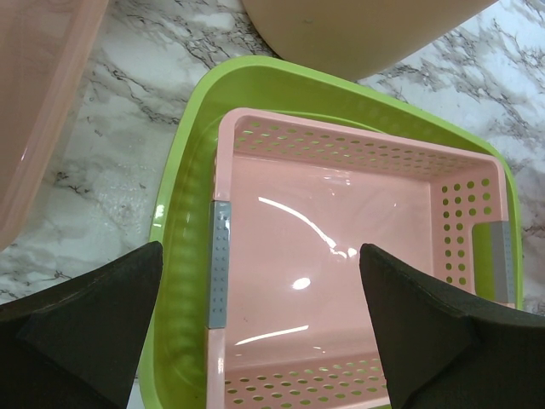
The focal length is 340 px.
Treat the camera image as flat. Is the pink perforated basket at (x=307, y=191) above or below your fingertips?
above
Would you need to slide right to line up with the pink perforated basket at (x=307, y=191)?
yes
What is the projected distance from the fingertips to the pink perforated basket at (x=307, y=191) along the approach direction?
around 14.9 centimetres
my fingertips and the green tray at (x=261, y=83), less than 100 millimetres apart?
no
